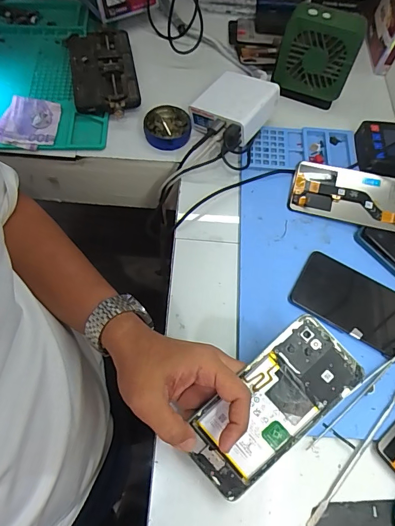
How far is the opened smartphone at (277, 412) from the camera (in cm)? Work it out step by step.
Edge pixels: (202, 472), (338, 342)
Actual size across the line of sight ≈ 16.4 cm
Apparent size = √((338 - 202)² + (472 - 342)²) = 188 px
Focal length ≈ 370 px
Distance from the camera = focal length · actual size / apparent size = 370 · 16.4 / 188 = 32.3 cm
